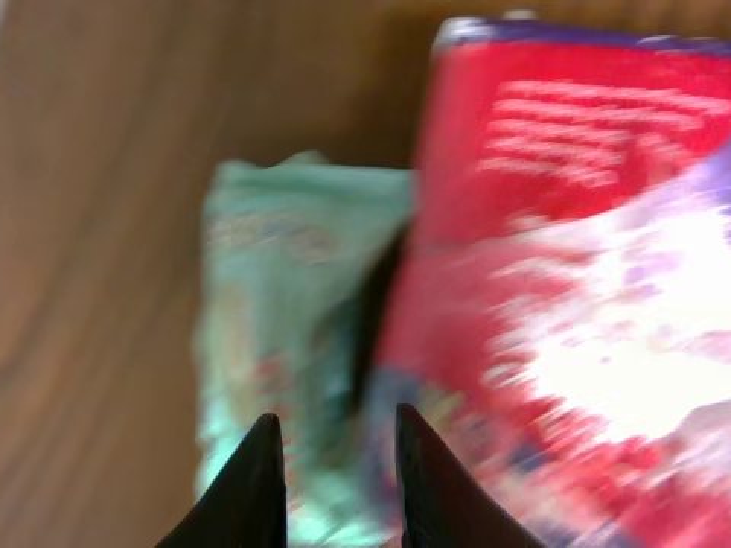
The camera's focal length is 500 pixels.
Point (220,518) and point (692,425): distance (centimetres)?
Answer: 8.0
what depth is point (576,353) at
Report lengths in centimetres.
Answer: 9.2
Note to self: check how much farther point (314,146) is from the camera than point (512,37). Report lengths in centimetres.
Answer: 7.3
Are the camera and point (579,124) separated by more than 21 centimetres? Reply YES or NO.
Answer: NO
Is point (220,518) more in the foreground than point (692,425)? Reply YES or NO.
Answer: YES
